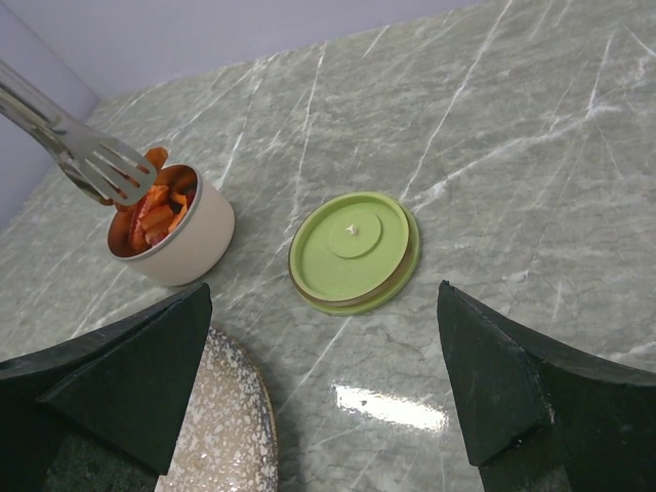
Compared with the jaws, the green lid is further to the right in the image.
The correct sideways move for the gripper to avoid the food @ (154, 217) is to the right.
